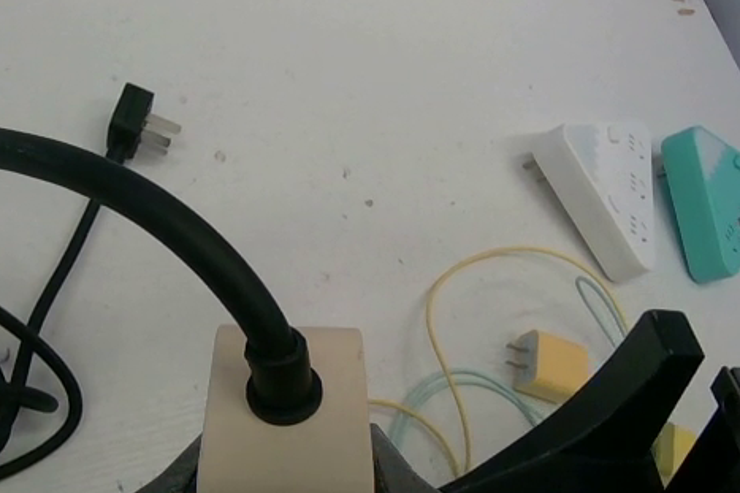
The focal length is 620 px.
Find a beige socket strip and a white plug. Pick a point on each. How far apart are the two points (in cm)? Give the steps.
Beige socket strip: at (284, 490), depth ≈ 10.2 cm
White plug: at (598, 165), depth ≈ 47.5 cm
Gap across the image ≈ 26.3 cm
Depth gap = 47.5 - 10.2 = 37.3 cm
Straight-line distance = sqrt(gap across the image^2 + depth gap^2) = sqrt(26.3^2 + 37.3^2) = 45.6 cm
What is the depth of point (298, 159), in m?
0.426
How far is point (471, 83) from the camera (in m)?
0.516
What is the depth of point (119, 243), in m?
0.361
